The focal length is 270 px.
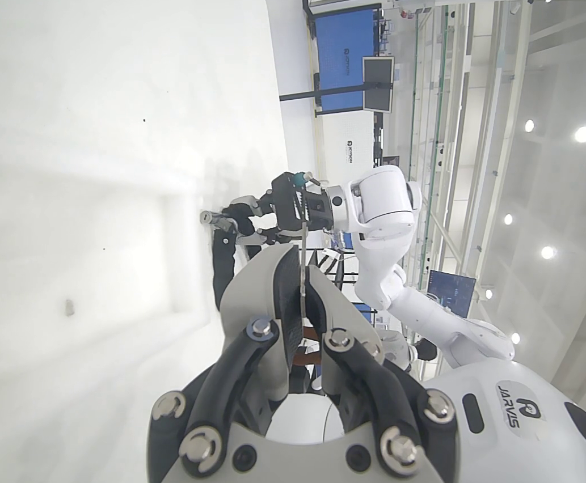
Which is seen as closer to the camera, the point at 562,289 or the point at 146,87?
the point at 146,87

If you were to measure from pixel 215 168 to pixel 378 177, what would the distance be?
251mm

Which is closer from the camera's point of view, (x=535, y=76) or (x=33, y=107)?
(x=33, y=107)

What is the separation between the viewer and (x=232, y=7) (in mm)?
487

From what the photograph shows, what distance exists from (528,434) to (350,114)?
416.5 cm

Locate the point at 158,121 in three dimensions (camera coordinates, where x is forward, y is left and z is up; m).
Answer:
(0.306, 0.148, 0.132)

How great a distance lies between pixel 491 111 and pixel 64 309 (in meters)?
5.490

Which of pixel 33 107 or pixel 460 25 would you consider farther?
pixel 460 25

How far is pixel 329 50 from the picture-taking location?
3.757m

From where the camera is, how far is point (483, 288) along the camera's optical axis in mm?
5109

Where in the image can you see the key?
(303, 261)

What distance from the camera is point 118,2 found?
25.4 centimetres

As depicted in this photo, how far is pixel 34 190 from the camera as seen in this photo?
175mm

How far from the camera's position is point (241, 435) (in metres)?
0.061

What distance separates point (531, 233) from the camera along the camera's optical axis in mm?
4125

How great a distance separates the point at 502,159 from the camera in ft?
14.076

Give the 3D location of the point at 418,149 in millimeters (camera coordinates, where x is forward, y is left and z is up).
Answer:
(5002, -2303, 1674)

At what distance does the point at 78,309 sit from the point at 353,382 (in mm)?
216
